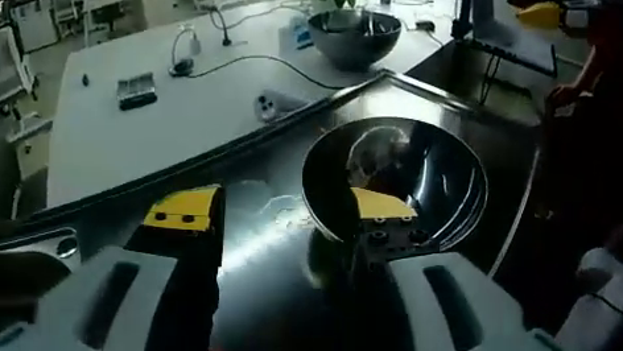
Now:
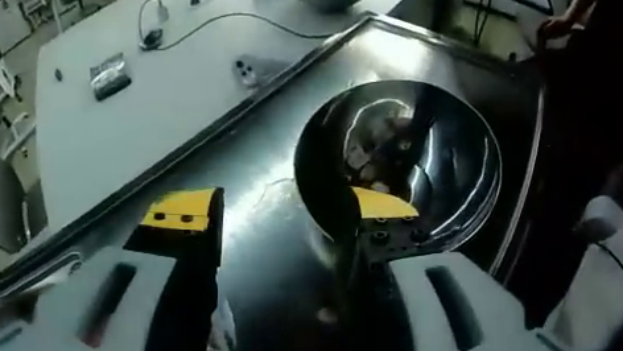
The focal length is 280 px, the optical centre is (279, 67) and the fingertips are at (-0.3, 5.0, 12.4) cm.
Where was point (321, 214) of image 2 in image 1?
[323, 217]
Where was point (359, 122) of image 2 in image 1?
[363, 143]
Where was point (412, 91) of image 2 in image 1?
[414, 125]
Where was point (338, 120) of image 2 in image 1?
[343, 146]
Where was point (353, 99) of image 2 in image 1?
[360, 128]
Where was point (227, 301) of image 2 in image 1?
[227, 305]
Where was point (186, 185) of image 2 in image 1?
[193, 190]
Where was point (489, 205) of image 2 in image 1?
[476, 214]
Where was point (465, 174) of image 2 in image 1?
[453, 192]
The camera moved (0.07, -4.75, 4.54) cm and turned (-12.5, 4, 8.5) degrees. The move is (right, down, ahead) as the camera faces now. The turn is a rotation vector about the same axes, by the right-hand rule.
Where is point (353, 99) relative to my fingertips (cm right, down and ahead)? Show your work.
Same point in image 1: (360, 128)
Lens distortion: small
Without the rotation = (360, 128) rotated by (12.5, -4, -8.5) degrees = (341, 55)
Shift in y = 55 − 99 = -44 px
Pixels from centre = 55 − 67 = -12 px
Depth = (focal length × move down − pixels from centre × move ahead) / shift = (280 × (-4.75) − (-12) × 4.54) / (-44) = (-1330 − (-54.48)) / (-44) = -1275.52 / (-44) = 29.0 cm
Right of the camera ≈ 7.9 cm
Down from the camera ≈ 3.5 cm
Offset = (right, down, depth) − fingertips = (7.9, 3.5, 29.0) − (-0.3, 5.0, 12.4) = (8.2, -1.5, 16.6) cm
If I closed now, would that point be between the fingertips? no
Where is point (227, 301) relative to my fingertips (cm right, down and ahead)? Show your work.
Same point in image 1: (227, 305)
Lens distortion: too large to triangulate
Depth ≈ 20.5 cm
Right of the camera ≈ -5.2 cm
Down from the camera ≈ 23.8 cm
Offset = (right, down, depth) − fingertips = (-5.2, 23.8, 20.5) − (-0.3, 5.0, 12.4) = (-4.9, 18.8, 8.1) cm
If I closed now, would that point be between the fingertips? no
